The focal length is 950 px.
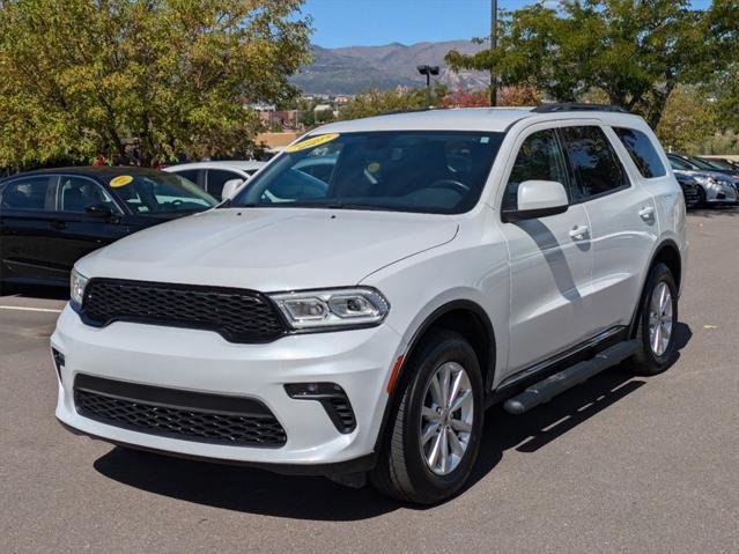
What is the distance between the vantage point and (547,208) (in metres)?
4.89

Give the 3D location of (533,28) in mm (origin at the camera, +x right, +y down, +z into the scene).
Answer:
(4182, -6332, 24109)

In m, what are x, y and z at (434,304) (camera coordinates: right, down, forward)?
(0.28, 0.12, 4.16)

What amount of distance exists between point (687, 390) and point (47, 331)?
5633 millimetres

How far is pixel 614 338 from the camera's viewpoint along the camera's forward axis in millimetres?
6172

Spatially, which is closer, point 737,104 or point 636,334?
point 636,334

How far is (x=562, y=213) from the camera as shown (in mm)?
5262

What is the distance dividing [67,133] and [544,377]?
14536 millimetres

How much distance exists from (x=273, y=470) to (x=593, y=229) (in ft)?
8.99

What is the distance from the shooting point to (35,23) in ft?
57.5

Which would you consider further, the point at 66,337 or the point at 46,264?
the point at 46,264

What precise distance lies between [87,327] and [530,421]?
2.78 meters

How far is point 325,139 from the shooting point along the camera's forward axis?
5.88m

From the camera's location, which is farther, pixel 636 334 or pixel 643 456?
pixel 636 334

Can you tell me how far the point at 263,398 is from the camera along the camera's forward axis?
3828 millimetres

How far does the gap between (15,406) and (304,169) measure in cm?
242

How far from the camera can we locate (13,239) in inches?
417

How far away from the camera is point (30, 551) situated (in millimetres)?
3920

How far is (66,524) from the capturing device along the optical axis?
13.7 feet

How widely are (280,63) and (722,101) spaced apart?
835 inches

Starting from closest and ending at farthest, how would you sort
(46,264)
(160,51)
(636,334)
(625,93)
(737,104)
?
(636,334)
(46,264)
(160,51)
(625,93)
(737,104)

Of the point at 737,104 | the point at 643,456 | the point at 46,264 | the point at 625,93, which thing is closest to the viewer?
the point at 643,456

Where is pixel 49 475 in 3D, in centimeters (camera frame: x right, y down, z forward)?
(-163, 101, 481)
